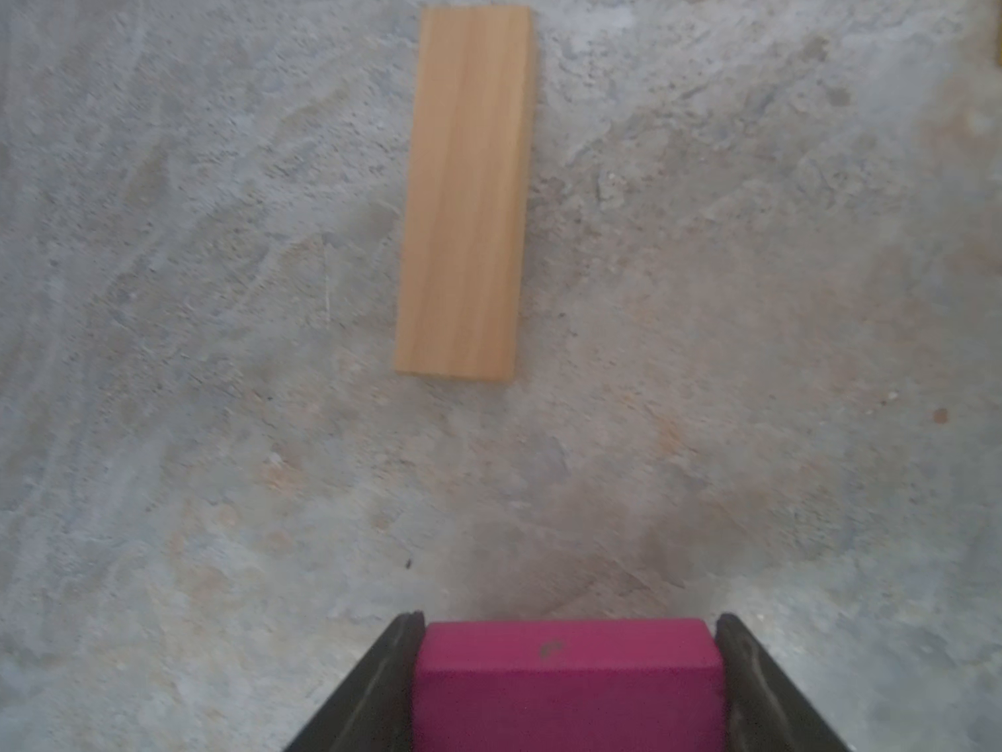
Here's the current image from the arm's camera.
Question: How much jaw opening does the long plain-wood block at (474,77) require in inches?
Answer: 1.2 in, roughly.

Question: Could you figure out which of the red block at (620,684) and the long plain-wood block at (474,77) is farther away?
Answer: The more distant is the long plain-wood block.

